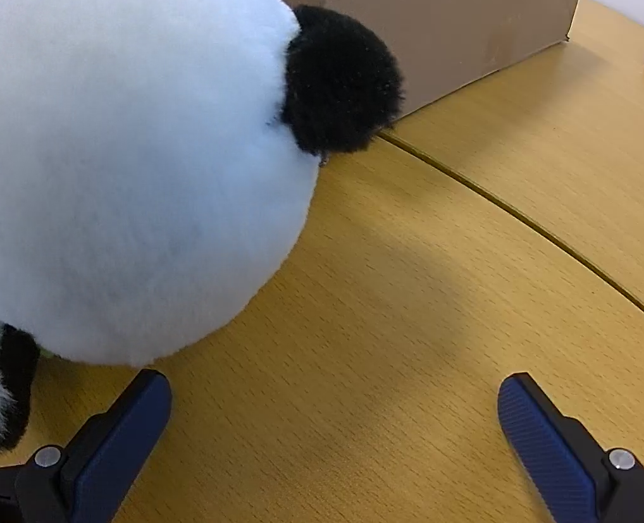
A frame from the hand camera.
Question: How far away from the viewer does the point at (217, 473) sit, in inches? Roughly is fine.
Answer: The camera is 4 inches from the point at (217, 473).

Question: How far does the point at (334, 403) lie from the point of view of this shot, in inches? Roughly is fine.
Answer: Estimated at 5 inches.

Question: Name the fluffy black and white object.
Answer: A plush toy

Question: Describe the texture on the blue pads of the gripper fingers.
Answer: The blue pads are covered in fine ridges.

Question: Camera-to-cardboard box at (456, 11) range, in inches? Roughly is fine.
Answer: It's 7 inches away.

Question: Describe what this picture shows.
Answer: A black and white plush toy sits on a light wooden table in front of a brown box, with the two fingers of a gripper at the bottom of the view.

